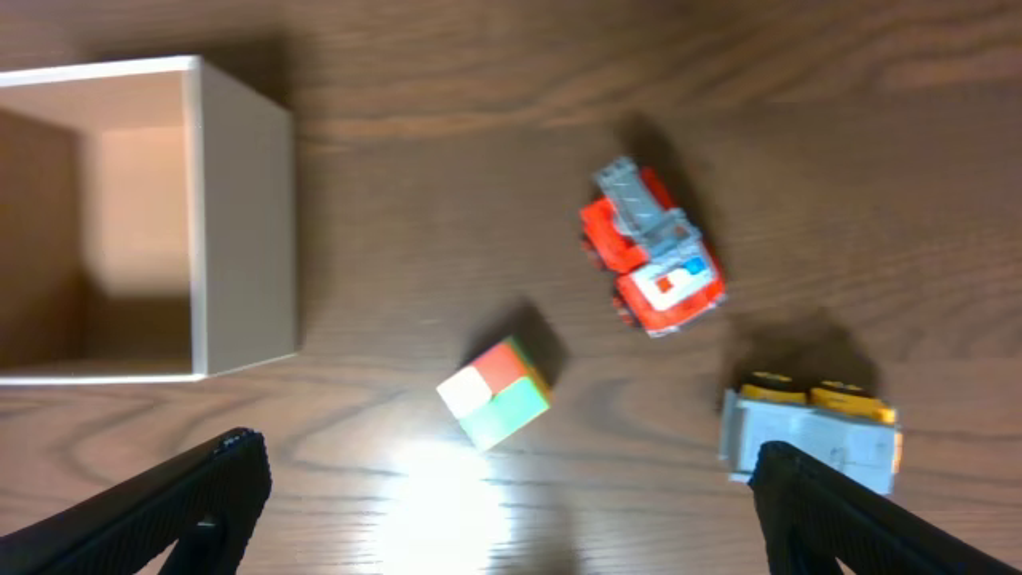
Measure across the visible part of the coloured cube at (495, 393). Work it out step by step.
Actual size ≈ 5.0 cm
Opposite edges: (473, 361), (519, 427)
Size in pixels = √((519 − 473)² + (427 − 361)²) = 80 px
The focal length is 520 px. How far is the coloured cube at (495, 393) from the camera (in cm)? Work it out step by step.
Depth = focal length × actual size / size in pixels = 520 × 5.0 / 80 = 32.5 cm
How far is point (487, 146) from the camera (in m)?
0.372
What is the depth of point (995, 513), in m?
0.329
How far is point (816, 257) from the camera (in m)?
0.343
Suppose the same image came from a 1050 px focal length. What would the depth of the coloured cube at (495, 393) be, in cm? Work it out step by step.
Depth = focal length × actual size / size in pixels = 1050 × 5.0 / 80 = 65.6 cm
